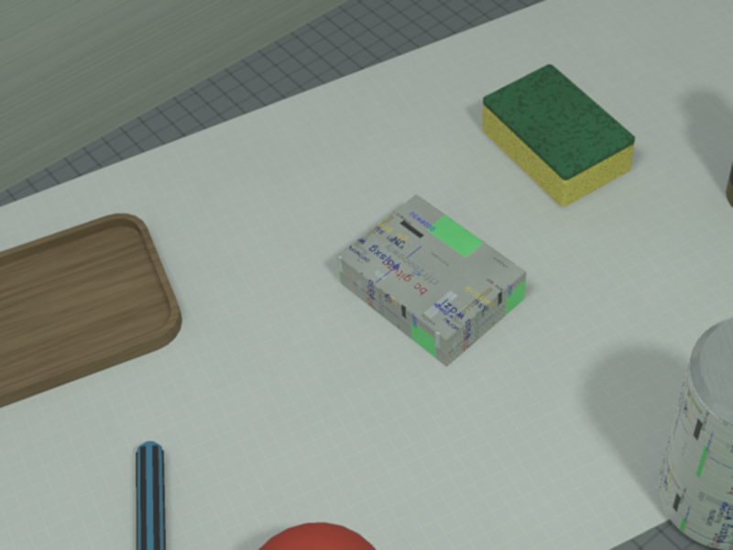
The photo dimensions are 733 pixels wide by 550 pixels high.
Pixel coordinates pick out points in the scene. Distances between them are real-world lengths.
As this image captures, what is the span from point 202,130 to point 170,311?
159 mm

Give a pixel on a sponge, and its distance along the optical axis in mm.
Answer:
(557, 135), 774 mm

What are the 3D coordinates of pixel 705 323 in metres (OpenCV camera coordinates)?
(0.201, 0.028, 0.715)

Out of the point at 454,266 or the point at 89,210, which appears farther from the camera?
the point at 89,210

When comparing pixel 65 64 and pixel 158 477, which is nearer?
pixel 158 477

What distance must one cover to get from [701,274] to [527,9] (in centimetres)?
27.0

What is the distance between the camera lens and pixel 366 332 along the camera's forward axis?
72.7 cm

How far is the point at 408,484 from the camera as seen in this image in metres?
0.66

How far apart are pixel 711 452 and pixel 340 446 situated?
21.1 centimetres

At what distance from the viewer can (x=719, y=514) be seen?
0.60 metres

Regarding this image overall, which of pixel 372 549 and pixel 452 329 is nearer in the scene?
pixel 372 549

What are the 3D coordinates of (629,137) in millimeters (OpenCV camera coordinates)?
(167, -88, 769)

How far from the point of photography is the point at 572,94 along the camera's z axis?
0.80 m

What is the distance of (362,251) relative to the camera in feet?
2.39

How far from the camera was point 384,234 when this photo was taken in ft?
2.42

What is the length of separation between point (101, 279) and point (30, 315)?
0.159ft

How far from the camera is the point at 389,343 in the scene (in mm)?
721

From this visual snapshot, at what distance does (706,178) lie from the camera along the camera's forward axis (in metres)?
0.79
